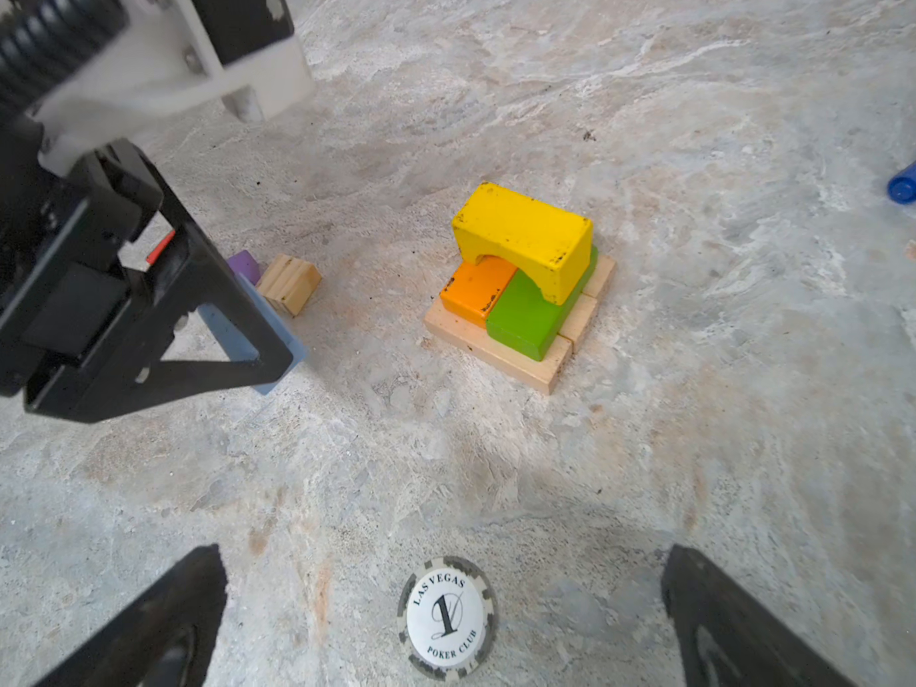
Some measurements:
**Question:** If a printer prints this photo starting from its bottom edge, which of the yellow arch or the poker chip @ (447, 596) gets printed first? Answer in JSON.
**Answer:** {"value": "the poker chip"}

**Question:** If the picture were flipped upside down, would the yellow arch be below the poker chip @ (447, 596)? Answer in JSON.
**Answer:** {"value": "yes"}

